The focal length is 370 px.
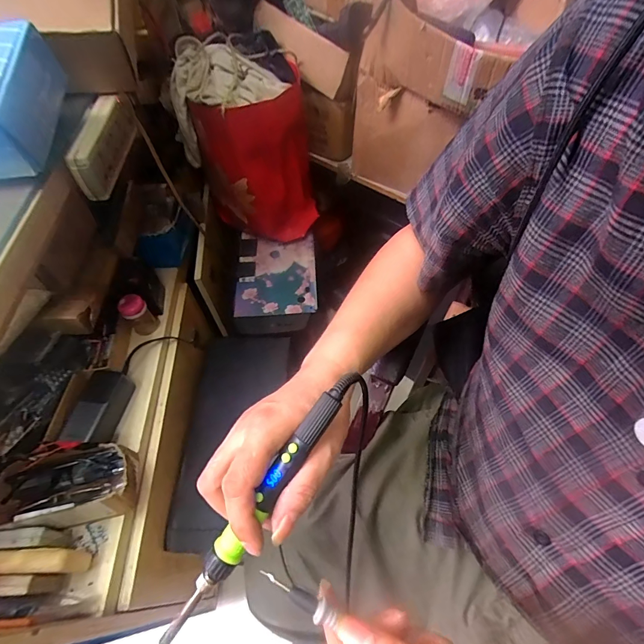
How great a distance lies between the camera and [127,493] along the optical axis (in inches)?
19.77

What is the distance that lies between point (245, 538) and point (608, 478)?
0.830 feet

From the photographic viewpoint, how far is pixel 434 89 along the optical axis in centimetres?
59.6

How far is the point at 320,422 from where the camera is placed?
0.871 ft

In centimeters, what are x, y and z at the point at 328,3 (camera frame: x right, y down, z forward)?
(1.3, -65.6, 75.1)

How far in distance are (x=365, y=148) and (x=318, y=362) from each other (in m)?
0.641

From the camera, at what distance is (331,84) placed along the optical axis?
825 millimetres

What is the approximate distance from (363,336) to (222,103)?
2.007ft

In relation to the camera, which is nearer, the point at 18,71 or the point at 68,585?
the point at 18,71

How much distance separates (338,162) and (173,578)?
3.177 feet

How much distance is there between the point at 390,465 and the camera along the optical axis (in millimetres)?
446

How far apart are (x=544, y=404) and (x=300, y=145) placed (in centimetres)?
79.2

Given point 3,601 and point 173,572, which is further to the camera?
point 173,572

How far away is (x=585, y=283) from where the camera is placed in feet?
0.819

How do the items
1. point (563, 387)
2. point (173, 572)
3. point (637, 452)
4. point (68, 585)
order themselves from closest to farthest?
point (637, 452) → point (563, 387) → point (68, 585) → point (173, 572)

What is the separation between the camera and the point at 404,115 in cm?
69.7

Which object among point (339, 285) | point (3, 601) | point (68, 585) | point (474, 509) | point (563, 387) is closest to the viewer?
point (563, 387)

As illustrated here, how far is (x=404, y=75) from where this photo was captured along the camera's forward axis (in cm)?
63.2

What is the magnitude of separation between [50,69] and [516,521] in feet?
2.257

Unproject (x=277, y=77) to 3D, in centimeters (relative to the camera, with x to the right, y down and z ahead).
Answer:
(-9.3, -50.7, 75.9)

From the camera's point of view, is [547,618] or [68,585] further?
[68,585]

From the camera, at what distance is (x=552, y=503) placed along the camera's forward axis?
0.934ft

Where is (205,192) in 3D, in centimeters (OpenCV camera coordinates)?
(-32.6, -36.3, 102.3)
